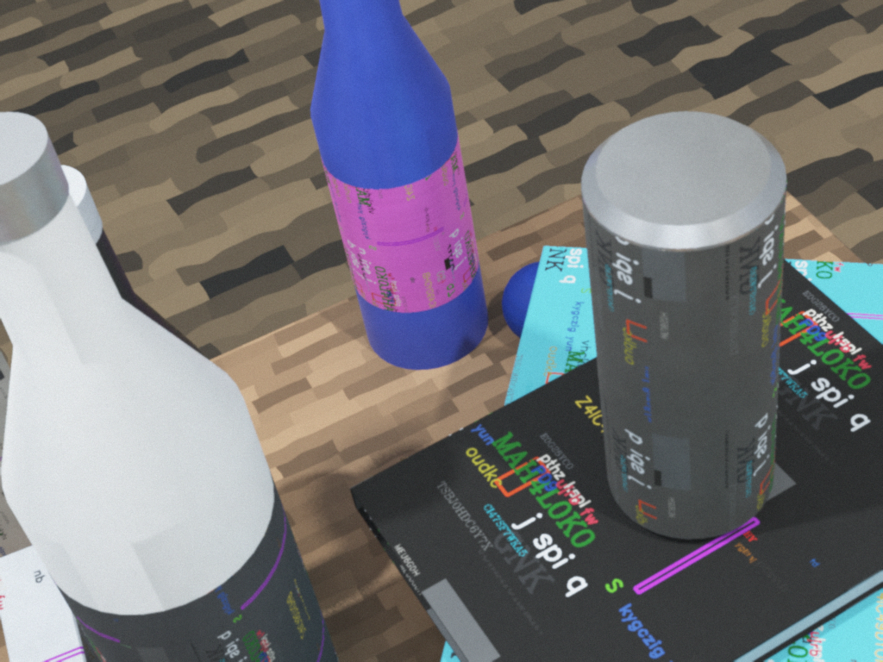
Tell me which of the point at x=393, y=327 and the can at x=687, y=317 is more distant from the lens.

Of the point at x=393, y=327 and the can at x=687, y=317, the one sitting further away is the point at x=393, y=327.

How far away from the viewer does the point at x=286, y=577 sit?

Looking through the camera, the point at x=286, y=577 is about 482 mm away.

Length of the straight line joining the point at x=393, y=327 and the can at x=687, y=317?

Going straight from the point at x=393, y=327 to the can at x=687, y=317 covers 309 mm.

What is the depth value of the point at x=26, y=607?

By my estimate, the point at x=26, y=607 is 528 mm from the camera.

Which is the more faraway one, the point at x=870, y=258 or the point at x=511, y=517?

Given the point at x=870, y=258 and the point at x=511, y=517, the farther one from the lens is the point at x=870, y=258.

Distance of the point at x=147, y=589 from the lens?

The estimated depth of the point at x=147, y=589 from the camera is 436 mm.

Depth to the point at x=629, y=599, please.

The distance from the camera to the point at x=629, y=599 is 452 mm.

